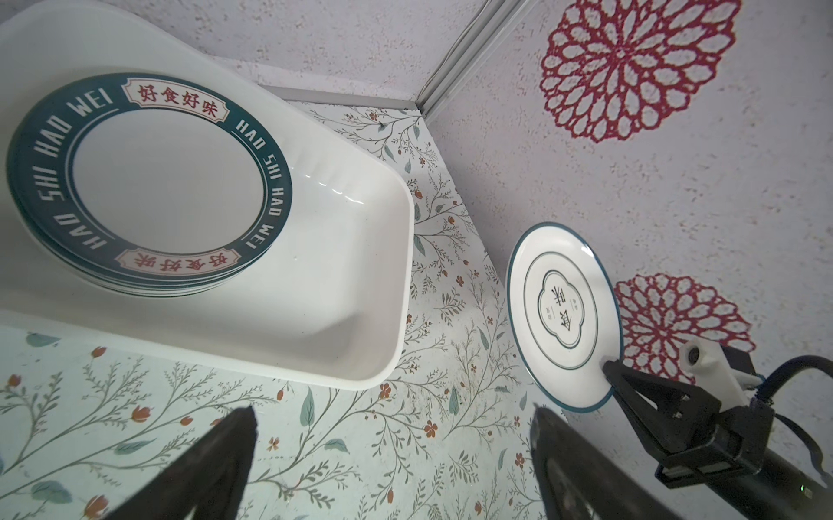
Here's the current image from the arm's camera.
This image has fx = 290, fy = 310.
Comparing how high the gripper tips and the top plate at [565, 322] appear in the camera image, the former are lower.
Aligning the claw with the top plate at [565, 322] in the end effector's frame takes 17.4 centimeters right and 10.3 centimeters down.
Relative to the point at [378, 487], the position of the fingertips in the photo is higher.
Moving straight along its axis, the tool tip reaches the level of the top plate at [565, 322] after 17.6 centimeters.
